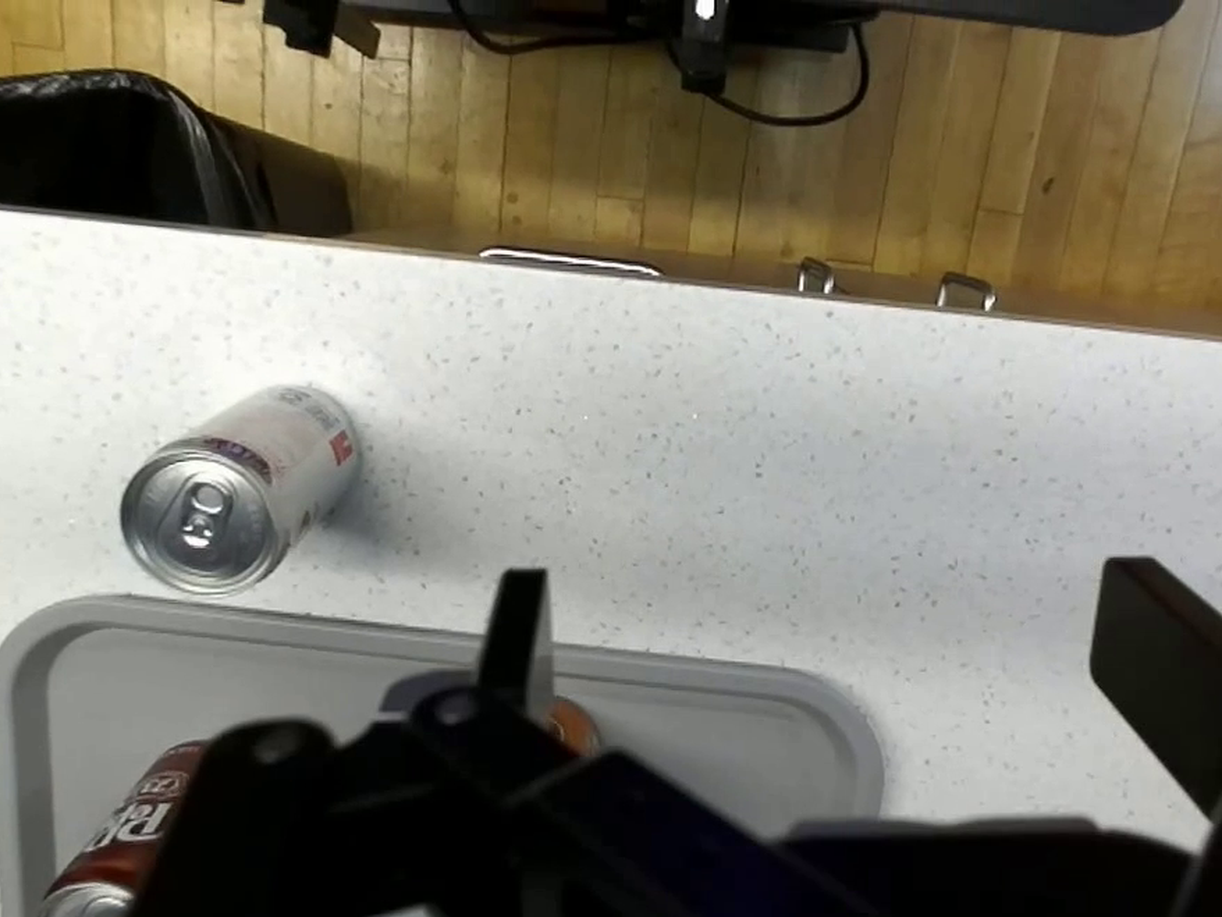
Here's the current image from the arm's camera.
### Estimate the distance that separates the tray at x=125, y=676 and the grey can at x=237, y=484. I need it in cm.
18.8 cm

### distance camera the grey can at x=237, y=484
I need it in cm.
34.6 cm

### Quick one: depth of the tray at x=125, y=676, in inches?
18.8 in

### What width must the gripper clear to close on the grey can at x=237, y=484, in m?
0.051 m

